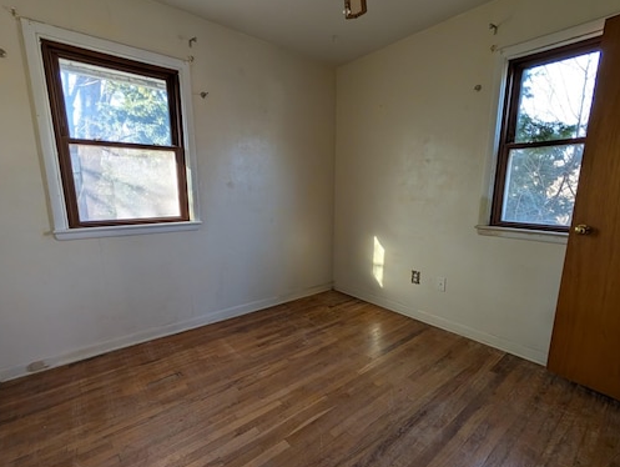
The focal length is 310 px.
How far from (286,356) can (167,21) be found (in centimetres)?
268

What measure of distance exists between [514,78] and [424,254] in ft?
4.86

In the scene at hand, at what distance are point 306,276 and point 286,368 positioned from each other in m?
1.50

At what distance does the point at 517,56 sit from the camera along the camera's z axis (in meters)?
2.19

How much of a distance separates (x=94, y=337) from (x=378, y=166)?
287cm

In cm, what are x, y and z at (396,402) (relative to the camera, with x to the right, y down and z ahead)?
(51, 101, 178)

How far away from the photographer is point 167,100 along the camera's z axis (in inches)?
98.1

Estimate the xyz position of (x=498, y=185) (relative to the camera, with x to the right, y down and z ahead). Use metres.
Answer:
(1.44, -0.36, 2.36)

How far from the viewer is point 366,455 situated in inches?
56.0

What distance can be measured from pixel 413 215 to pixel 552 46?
1.46 m

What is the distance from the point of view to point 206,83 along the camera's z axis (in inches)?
102

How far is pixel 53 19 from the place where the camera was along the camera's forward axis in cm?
194

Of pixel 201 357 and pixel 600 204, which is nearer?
pixel 600 204

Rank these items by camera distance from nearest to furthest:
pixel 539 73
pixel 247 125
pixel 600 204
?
pixel 600 204, pixel 539 73, pixel 247 125

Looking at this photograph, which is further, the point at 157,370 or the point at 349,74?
the point at 349,74

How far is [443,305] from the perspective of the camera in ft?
8.89

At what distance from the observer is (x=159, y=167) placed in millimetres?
2471

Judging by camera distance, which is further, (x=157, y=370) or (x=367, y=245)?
(x=367, y=245)

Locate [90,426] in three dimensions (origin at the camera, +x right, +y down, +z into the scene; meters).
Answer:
(-1.18, 1.03, 1.58)

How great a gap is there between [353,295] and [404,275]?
2.52ft

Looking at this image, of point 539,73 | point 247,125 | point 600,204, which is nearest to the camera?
point 600,204

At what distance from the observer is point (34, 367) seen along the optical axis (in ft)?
6.63

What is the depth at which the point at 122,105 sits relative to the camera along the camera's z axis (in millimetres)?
2279
